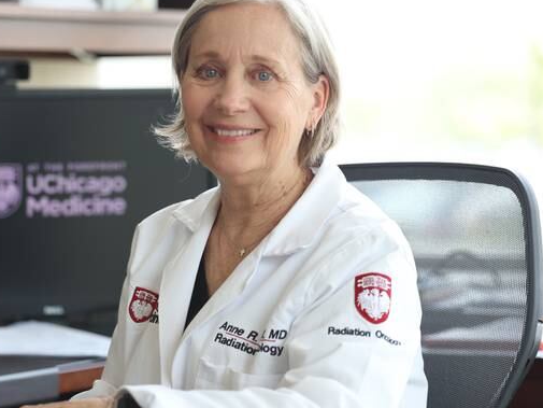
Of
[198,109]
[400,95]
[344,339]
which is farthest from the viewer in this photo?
[400,95]

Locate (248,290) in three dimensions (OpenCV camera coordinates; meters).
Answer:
(-0.03, 0.11, 1.63)

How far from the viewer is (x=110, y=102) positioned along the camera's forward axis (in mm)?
2624

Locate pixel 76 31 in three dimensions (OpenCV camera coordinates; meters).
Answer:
(-0.43, -0.38, 2.70)

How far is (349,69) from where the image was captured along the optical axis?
3434mm

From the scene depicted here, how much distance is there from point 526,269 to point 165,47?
1297 millimetres

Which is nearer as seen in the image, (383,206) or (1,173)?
(383,206)

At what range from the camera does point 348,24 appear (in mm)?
3425

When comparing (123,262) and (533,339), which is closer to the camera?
(533,339)

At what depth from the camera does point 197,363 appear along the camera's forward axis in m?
1.62

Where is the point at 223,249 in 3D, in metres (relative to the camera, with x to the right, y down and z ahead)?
(-0.07, 0.07, 1.78)

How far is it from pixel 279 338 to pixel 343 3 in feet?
6.65

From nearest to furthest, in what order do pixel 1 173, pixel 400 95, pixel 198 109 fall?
pixel 198 109 < pixel 1 173 < pixel 400 95

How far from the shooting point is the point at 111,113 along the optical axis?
2.63 meters

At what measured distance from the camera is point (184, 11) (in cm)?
291

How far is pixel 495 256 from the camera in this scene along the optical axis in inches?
72.4

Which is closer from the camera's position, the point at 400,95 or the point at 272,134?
the point at 272,134

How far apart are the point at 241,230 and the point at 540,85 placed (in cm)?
168

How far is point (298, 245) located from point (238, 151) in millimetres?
169

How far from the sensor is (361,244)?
156cm

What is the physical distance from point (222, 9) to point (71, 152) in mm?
1018

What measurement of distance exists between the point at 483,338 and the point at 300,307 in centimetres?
39

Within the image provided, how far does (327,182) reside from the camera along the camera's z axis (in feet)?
5.60
